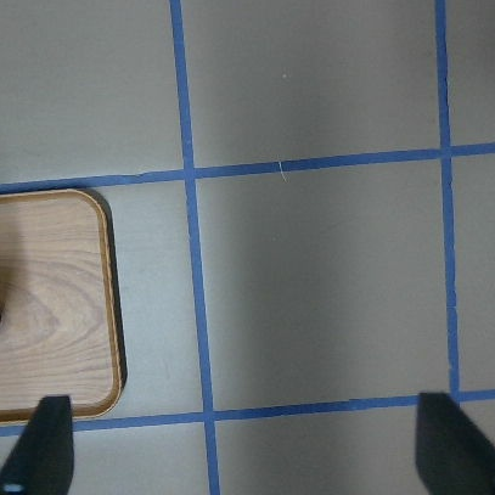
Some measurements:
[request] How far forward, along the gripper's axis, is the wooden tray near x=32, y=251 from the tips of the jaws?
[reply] Approx. 38.3 centimeters.
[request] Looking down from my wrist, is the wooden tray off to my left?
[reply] Yes.
